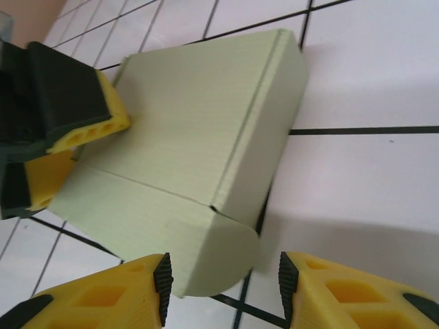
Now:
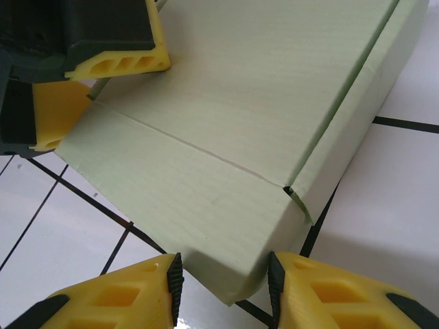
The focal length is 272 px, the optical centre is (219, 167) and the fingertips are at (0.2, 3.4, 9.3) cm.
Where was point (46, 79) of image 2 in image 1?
[33, 157]
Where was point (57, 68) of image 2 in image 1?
[41, 148]
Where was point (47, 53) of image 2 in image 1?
[32, 141]
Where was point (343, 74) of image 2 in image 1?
[245, 104]
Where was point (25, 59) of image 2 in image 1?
[16, 149]
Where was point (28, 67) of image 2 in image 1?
[19, 153]
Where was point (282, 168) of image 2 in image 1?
[208, 192]
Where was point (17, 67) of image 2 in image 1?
[11, 154]
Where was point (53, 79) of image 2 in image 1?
[38, 156]
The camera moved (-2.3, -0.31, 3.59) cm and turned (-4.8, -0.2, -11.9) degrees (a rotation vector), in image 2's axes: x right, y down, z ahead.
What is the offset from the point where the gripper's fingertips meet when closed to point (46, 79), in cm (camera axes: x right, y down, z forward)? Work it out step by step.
In image 1: (33, 157)
Lens distortion: small
Without the rotation = (33, 157) rotated by (4.8, 0.2, 11.9) degrees = (41, 96)
Shift in y = 96 - 79 = 17 px
Pixels from centre = 96 - 167 = -71 px
Depth = (focal length * move down - pixels from centre * move ahead) / shift = (272 * (-0.31) - (-71) * 3.59) / 17 = (-84.32 - (-254.89)) / 17 = 170.57 / 17 = 10.0 cm
Right of the camera = (x - centre x) * depth / focal length = (46 - 219) * 10.0 / 272 = -6.4 cm
Down from the camera = (y - centre y) * depth / focal length = (79 - 167) * 10.0 / 272 = -3.2 cm
From the fingertips = (right, down, depth) - fingertips = (-6.4, -3.2, 10.0) - (0.2, 3.4, 9.3) = (-6.6, -6.6, 0.7) cm
Between the fingers? no
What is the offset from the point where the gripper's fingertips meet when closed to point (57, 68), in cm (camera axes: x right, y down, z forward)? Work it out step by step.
In image 1: (41, 148)
Lens distortion: small
Without the rotation = (41, 148) rotated by (4.8, 0.2, 11.9) degrees = (50, 88)
Shift in y = 88 - 68 = 20 px
Pixels from centre = 88 - 167 = -79 px
Depth = (focal length * move down - pixels from centre * move ahead) / shift = (272 * (-0.31) - (-79) * 3.59) / 20 = (-84.32 - (-283.61)) / 20 = 199.29 / 20 = 10.0 cm
Right of the camera = (x - centre x) * depth / focal length = (57 - 219) * 10.0 / 272 = -6.0 cm
Down from the camera = (y - centre y) * depth / focal length = (68 - 167) * 10.0 / 272 = -3.6 cm
From the fingertips = (right, down, depth) - fingertips = (-6.0, -3.6, 10.0) - (0.2, 3.4, 9.3) = (-6.2, -7.0, 0.7) cm
Between the fingers? no
